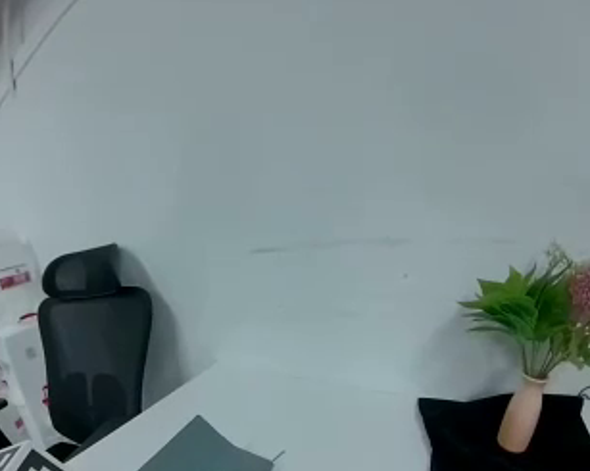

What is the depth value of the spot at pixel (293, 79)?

60.6 cm

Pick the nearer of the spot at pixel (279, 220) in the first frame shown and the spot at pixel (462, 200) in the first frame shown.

the spot at pixel (462, 200) in the first frame shown

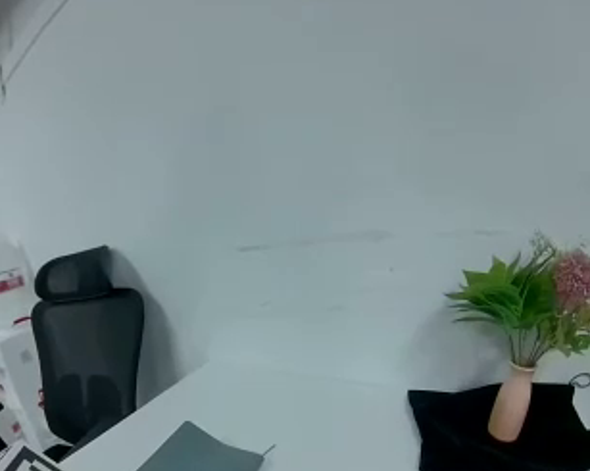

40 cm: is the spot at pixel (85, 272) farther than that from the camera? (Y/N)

Y

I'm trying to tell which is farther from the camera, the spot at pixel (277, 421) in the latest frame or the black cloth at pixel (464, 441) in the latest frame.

the spot at pixel (277, 421) in the latest frame

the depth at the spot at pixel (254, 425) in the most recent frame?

43.0 cm

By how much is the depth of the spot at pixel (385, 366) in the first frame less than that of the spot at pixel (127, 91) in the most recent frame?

18.4 cm

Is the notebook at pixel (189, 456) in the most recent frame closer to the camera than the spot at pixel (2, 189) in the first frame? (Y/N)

Y

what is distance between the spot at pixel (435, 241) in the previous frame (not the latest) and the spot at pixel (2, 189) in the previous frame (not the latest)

197.2 cm

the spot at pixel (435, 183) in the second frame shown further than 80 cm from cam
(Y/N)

N

